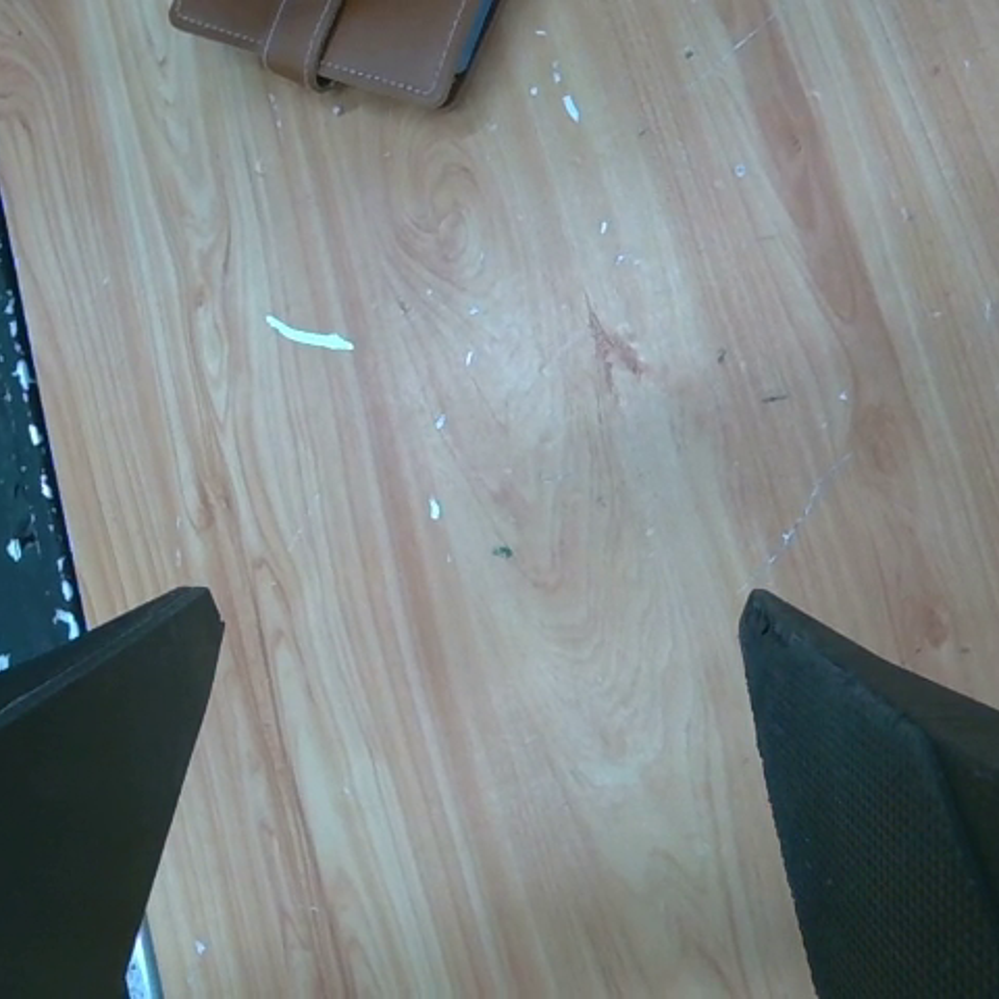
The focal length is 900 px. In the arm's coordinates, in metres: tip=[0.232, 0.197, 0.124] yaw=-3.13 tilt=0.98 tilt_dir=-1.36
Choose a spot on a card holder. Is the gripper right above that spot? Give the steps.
Card holder: at (386, 46)
Spot straight below the gripper: (593, 594)
Offset right in the picture ≈ -0.059 m
Offset up in the picture ≈ 0.163 m
Picture right, in the arm's axes = (cos(yaw), sin(yaw)) = (cos(-3.13), sin(-3.13)) = (-1.000, -0.012)
Picture up, in the arm's axes = (-sin(yaw), cos(yaw)) = (0.012, -1.000)
Move = offset right × picture right + offset up × picture up = -0.059 × (-1.000, -0.012) + 0.163 × (0.012, -1.000) = (0.061, -0.162) m
New position = tip + move = (0.232, 0.197) + (0.061, -0.162) = (0.293, 0.035) m
Distance to move = √(0.061² + (-0.162)²) = 0.173 m
Lined up (within 0.02 m)? 0.173 ≥ 0.02, so no
